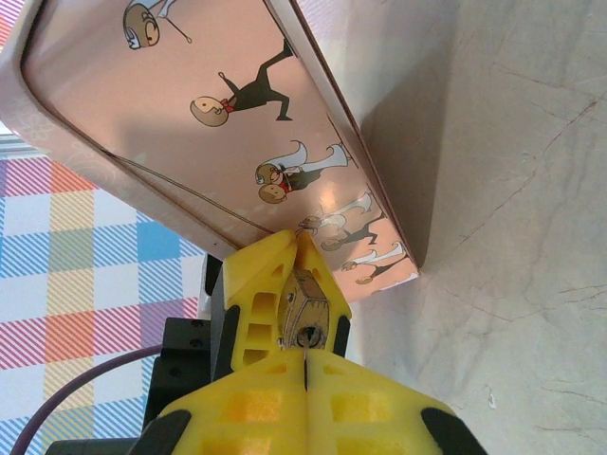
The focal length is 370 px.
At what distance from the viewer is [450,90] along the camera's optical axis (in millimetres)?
214

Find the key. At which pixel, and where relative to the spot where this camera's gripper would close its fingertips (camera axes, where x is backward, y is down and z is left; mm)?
[305,362], offset (11, -6, 0)

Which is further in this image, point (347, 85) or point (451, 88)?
point (347, 85)

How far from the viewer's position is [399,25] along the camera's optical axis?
0.866ft

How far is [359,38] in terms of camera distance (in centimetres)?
33.8

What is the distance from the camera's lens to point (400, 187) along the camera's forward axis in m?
0.291

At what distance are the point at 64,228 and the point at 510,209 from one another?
845mm

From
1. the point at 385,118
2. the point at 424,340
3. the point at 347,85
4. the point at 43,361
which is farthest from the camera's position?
the point at 43,361

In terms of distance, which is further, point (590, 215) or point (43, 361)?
point (43, 361)

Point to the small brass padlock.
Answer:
(308, 305)

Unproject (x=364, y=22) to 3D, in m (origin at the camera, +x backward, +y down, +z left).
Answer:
(-0.324, -0.181, -0.057)

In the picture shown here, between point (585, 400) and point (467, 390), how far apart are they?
0.088 m

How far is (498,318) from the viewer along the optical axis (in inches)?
7.66

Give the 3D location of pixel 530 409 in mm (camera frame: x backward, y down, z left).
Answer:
(-179, 88, -113)

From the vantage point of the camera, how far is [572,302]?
15.0cm

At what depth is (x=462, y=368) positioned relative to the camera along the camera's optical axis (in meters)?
0.233

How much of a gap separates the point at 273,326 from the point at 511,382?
132 millimetres

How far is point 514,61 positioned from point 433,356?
0.643 feet

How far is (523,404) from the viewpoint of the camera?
7.21 inches
